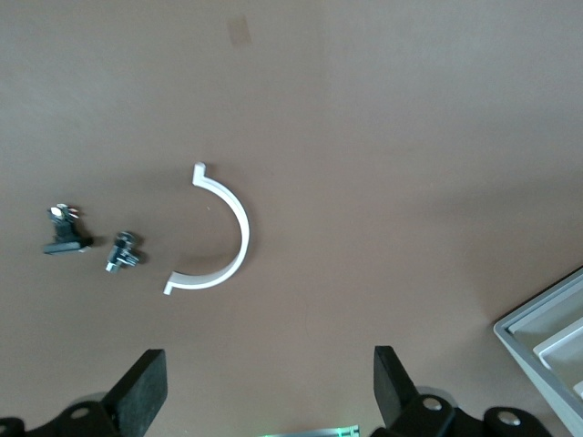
(1) is the white curved strip at column 180, row 281 on the gripper's right side
Solution: No.
(2) Along the gripper's pointing direction, would the white curved strip at column 180, row 281 lie beyond a 22 in advance?
Solution: No.
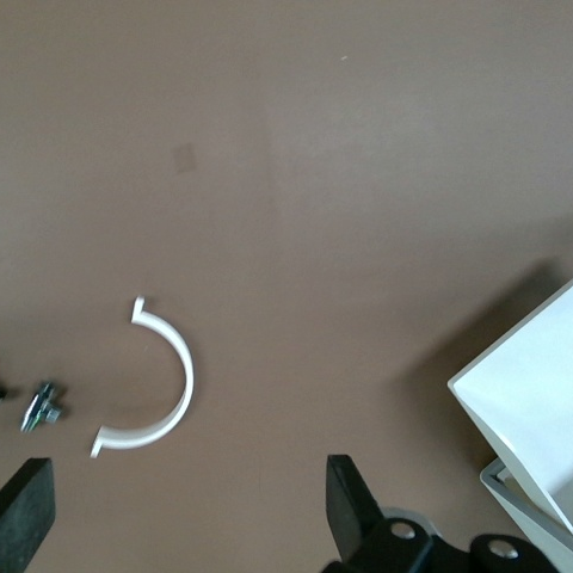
(3) is the white curved strip at column 111, row 438 on the gripper's right side
Solution: No.
(4) Along the gripper's pointing direction, would the white curved strip at column 111, row 438 lie beyond a 9 in advance?
Solution: Yes.
